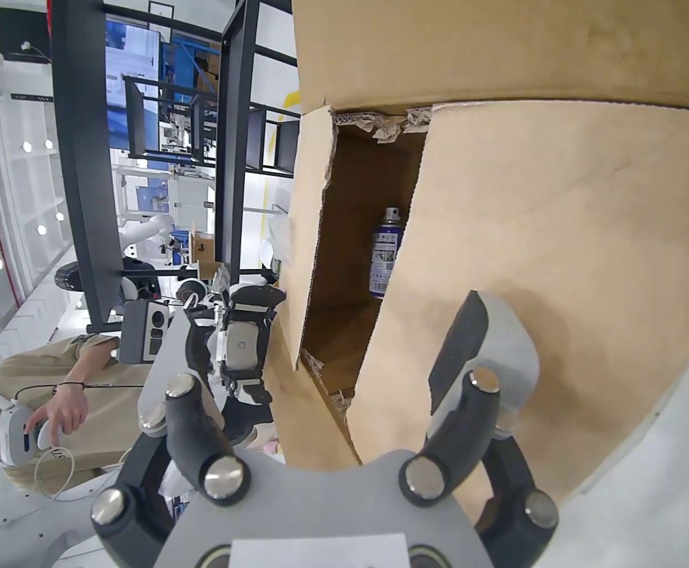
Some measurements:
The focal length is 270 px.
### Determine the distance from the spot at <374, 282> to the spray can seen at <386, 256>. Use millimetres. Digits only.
39

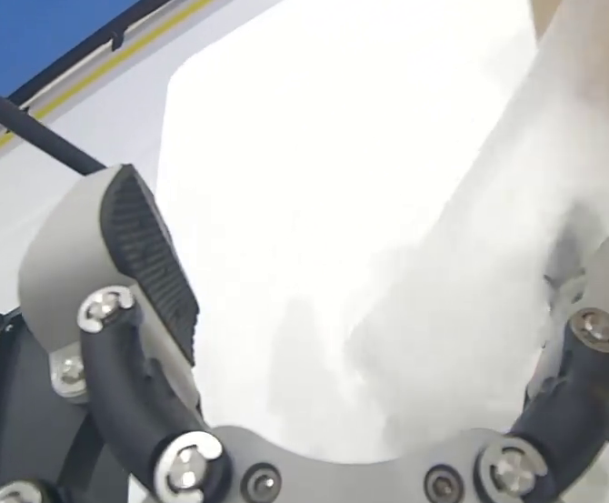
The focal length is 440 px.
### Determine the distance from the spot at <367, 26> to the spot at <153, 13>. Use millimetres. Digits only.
2290

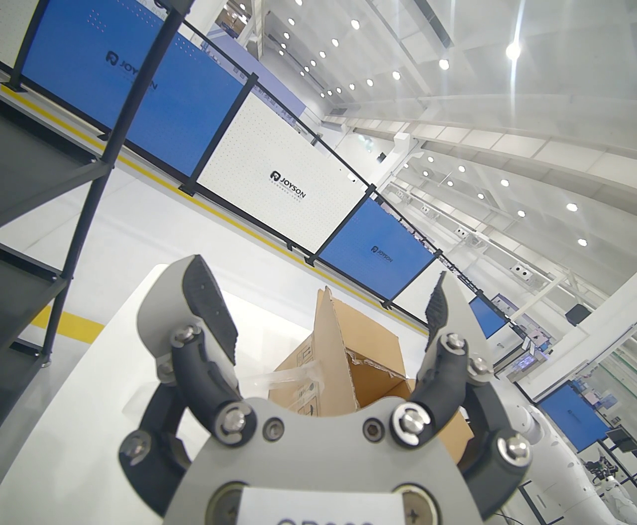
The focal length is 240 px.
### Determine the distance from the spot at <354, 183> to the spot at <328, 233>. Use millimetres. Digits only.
619

